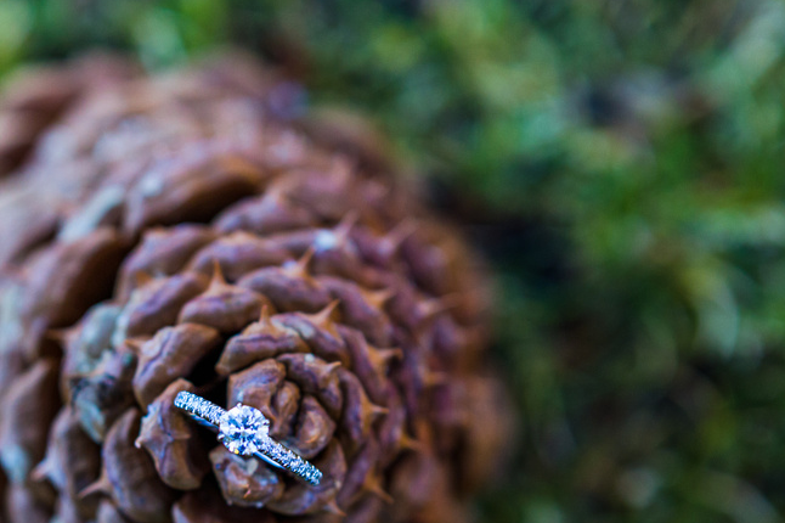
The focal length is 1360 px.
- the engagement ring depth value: 6.1 inches
